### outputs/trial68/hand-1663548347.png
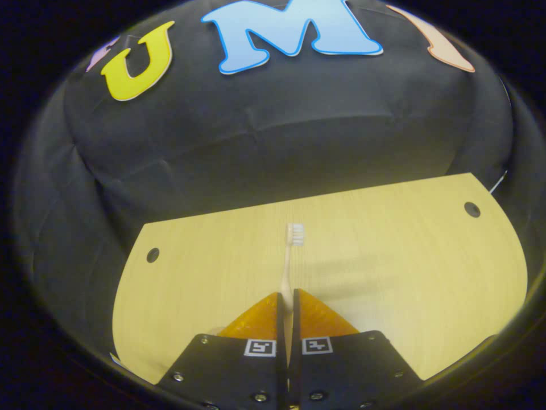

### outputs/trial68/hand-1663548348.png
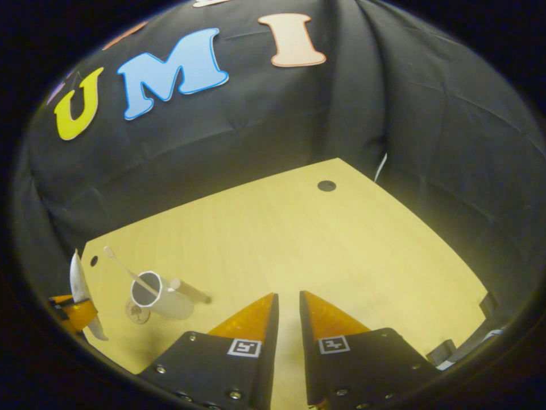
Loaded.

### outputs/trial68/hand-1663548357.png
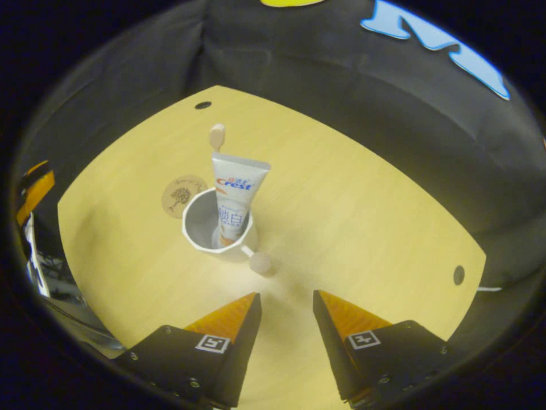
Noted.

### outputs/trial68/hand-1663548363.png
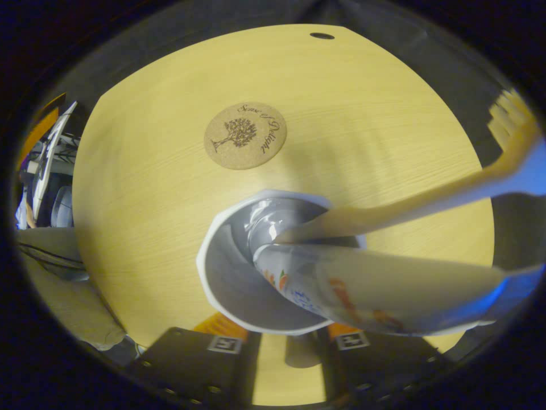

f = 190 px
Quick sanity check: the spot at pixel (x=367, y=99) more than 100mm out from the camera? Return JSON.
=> {"result": true}
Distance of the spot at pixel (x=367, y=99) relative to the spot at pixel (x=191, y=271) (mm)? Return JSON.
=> {"result_mm": 358}
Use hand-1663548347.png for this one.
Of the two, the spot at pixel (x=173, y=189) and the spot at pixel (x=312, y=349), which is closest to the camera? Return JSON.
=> {"result": "spot at pixel (x=312, y=349)"}
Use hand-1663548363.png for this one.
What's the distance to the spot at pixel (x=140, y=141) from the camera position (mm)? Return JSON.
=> {"result_mm": 238}
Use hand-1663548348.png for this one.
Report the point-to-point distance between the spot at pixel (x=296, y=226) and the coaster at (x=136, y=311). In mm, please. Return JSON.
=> {"result_mm": 426}
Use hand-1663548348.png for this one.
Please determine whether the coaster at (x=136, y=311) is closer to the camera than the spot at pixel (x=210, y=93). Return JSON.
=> {"result": true}
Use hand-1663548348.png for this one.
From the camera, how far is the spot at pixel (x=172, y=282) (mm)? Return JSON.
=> {"result_mm": 218}
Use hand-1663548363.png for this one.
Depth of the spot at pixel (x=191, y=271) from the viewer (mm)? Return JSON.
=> {"result_mm": 205}
